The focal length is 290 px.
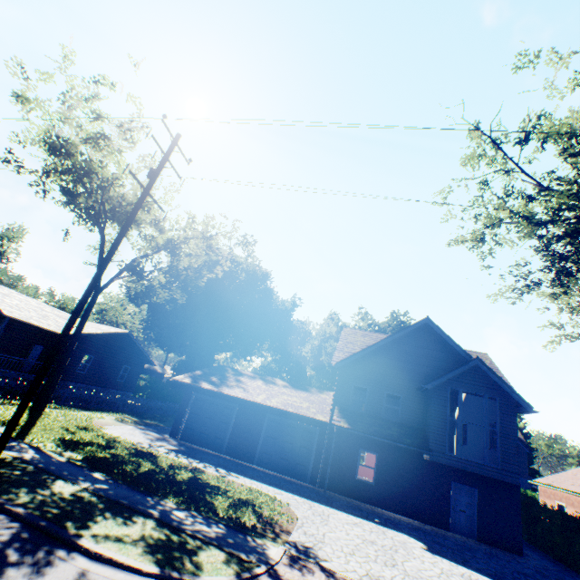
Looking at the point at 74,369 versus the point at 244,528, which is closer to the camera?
the point at 244,528

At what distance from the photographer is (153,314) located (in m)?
41.2

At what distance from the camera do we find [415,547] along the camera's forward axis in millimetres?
10938

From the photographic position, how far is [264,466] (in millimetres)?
17562

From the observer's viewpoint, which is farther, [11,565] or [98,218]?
[98,218]

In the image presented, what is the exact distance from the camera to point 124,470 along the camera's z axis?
10.1 m

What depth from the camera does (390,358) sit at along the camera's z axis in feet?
62.0

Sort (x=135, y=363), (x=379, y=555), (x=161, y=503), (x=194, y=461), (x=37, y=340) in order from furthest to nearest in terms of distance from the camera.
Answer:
(x=135, y=363)
(x=37, y=340)
(x=194, y=461)
(x=379, y=555)
(x=161, y=503)

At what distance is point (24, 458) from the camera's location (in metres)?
8.81

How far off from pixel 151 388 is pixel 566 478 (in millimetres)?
44451

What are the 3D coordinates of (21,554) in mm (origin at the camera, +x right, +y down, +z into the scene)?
(-4640, 4562, 5008)

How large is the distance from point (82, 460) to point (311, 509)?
8954mm

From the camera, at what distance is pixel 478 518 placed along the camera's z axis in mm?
14797

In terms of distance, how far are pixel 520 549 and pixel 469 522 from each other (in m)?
2.22

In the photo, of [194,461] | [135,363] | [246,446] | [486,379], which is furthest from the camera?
[135,363]

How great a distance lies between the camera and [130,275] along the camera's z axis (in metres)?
19.9

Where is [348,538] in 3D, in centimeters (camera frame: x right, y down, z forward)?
(201, 854, 995)

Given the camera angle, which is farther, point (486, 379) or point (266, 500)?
point (486, 379)

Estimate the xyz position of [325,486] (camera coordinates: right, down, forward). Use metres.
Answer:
(1.92, 10.54, 15.59)

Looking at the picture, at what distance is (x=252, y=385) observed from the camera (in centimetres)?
2120

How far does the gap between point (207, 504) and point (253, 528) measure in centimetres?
168

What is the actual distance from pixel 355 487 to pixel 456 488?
5.30 meters

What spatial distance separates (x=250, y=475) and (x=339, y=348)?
10.1 m
